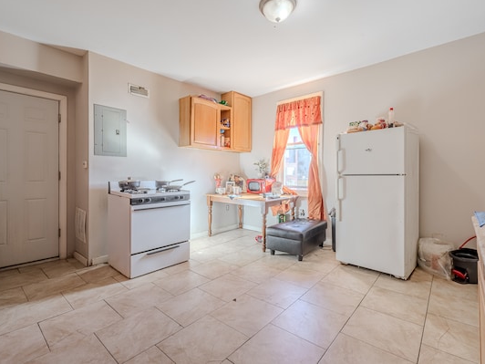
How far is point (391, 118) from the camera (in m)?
2.75
